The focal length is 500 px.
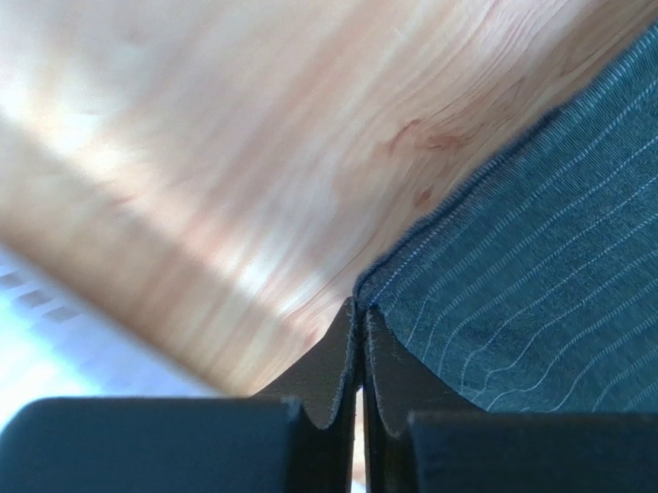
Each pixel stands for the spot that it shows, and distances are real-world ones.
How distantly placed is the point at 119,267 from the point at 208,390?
6.4cm

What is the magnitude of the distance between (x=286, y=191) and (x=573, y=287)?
10.8 centimetres

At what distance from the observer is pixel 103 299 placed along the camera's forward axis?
212mm

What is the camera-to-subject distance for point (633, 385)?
7.27 inches

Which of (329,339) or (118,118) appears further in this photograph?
(118,118)

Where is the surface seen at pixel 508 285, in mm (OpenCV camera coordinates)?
(65, 14, 175)

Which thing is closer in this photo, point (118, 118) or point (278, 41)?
point (278, 41)

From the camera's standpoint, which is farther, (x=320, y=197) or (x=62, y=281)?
(x=62, y=281)

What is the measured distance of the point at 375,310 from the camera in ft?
0.443

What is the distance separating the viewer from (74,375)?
182 mm

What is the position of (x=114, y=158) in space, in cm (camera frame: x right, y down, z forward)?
(-7.6, -3.1, 18.0)

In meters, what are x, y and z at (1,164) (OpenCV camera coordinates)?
(-0.120, -0.030, 0.190)

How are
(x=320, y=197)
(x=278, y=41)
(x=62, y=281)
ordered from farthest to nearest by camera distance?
(x=62, y=281), (x=320, y=197), (x=278, y=41)

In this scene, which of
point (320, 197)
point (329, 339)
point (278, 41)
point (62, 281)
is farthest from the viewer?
point (62, 281)

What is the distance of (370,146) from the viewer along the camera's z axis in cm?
16.1

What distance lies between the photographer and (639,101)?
138 mm

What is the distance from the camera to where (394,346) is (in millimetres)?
104

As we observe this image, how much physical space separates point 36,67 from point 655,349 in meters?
0.242

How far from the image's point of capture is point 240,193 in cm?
17.8

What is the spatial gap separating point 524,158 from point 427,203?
1.36 inches

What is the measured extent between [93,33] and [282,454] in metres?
0.167

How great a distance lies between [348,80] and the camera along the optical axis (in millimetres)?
153
